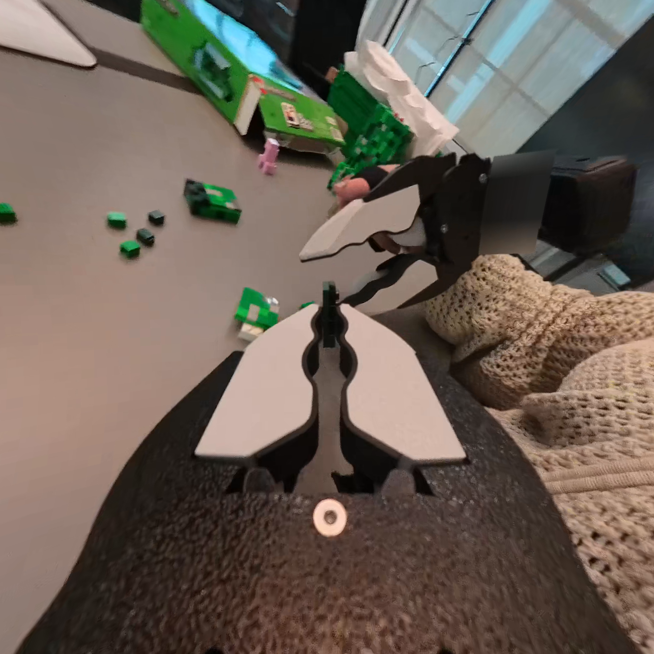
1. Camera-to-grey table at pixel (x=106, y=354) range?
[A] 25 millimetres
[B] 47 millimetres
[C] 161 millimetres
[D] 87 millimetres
[C]
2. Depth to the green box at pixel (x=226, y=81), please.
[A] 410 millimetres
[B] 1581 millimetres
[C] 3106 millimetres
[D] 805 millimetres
[A]
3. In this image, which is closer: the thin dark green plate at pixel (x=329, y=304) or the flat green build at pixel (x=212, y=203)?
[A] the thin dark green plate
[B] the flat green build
[A]
